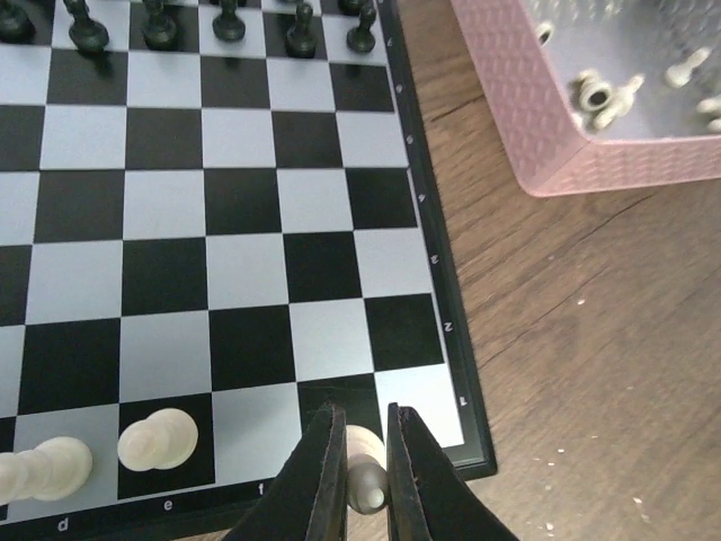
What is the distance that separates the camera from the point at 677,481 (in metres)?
0.21

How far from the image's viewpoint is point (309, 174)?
20.3cm

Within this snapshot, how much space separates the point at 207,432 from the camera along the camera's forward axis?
0.16 m

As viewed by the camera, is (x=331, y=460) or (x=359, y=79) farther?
(x=359, y=79)

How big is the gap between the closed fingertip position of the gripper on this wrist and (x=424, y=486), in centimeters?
3.5

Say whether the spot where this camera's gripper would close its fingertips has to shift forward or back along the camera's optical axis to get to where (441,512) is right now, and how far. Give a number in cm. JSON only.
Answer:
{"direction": "back", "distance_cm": 4.0}

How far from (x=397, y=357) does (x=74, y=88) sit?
0.18 m

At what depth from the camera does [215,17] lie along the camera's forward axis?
215 mm

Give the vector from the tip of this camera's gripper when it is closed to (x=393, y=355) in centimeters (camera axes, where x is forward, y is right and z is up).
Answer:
(8.9, 1.1, 0.1)

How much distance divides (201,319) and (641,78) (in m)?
0.29

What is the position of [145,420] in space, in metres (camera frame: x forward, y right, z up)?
(0.125, -0.062, -0.042)

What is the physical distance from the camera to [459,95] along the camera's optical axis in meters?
0.26

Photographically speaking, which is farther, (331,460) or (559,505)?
(559,505)

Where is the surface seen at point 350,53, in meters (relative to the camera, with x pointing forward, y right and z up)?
(0.233, -0.008, 0.117)

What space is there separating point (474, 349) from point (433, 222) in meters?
0.06

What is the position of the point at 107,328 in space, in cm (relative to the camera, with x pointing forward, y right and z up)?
(16.3, -9.6, -2.0)

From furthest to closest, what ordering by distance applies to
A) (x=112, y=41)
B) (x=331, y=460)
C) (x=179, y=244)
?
(x=112, y=41) → (x=179, y=244) → (x=331, y=460)

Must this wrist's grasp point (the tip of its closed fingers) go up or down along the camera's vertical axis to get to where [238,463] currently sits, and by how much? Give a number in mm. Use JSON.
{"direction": "down", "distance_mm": 33}

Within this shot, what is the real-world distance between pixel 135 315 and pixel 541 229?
7.98 inches

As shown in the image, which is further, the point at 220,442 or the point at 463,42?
the point at 463,42

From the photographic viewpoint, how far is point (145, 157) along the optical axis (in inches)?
7.42

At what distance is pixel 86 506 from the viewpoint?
144 mm

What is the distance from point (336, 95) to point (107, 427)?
176mm

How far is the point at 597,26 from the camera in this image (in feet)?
1.01

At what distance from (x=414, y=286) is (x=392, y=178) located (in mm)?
55

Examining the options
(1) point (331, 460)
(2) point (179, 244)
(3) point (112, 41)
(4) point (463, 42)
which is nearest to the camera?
(1) point (331, 460)

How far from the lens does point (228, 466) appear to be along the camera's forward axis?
15.7 cm
